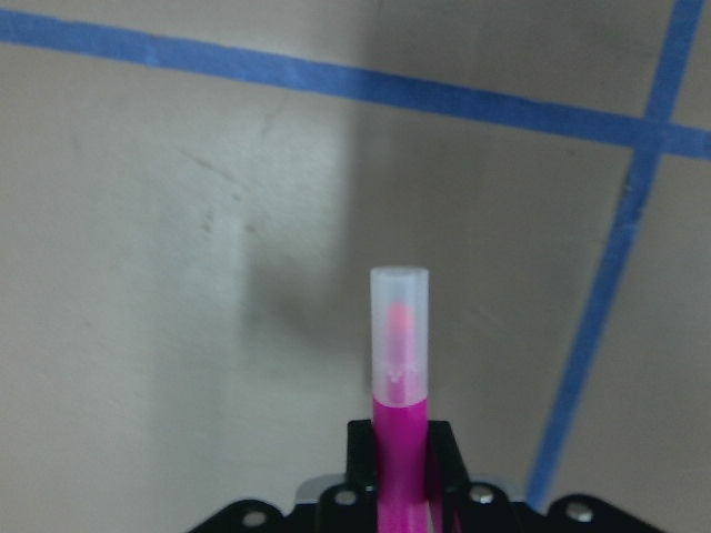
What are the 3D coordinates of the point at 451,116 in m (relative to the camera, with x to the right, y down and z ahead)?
(0.032, -0.053, 0.182)

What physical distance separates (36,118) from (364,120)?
0.386 ft

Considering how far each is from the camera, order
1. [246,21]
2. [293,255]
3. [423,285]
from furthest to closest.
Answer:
[293,255] → [246,21] → [423,285]

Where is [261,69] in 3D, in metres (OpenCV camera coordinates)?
(-0.034, -0.068, 0.178)

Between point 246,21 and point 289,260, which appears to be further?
point 289,260

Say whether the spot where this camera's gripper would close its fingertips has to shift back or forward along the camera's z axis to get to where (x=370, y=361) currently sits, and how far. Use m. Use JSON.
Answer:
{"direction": "forward", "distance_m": 0.049}

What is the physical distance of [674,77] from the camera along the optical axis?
0.584 ft

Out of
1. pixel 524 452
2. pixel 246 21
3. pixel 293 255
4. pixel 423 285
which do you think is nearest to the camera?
pixel 423 285

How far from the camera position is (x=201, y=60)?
0.583 ft

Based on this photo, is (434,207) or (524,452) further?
(524,452)

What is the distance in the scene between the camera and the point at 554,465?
8.78 inches

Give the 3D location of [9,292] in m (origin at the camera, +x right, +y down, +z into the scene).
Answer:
(-0.138, 0.011, 0.201)

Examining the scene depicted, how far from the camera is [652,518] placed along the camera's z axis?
0.760 ft

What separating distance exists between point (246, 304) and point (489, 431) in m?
0.115

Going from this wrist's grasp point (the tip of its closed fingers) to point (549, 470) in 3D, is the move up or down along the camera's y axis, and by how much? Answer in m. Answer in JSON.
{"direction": "down", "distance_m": 0.031}

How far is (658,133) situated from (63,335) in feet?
0.784

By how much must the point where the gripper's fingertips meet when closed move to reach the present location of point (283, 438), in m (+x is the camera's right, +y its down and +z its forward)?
(-0.045, 0.015, 0.059)

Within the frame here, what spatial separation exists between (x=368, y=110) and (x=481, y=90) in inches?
1.58

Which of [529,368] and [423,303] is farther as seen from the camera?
[529,368]

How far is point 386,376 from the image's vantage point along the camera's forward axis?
0.145 m

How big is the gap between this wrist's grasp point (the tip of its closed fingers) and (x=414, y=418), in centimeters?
2.2

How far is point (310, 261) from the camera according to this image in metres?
0.198

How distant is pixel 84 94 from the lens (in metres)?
0.181

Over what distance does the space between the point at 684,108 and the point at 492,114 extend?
0.068 metres

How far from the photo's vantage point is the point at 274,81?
0.589 feet

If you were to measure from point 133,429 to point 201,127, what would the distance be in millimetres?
130

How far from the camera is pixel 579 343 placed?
20.7cm
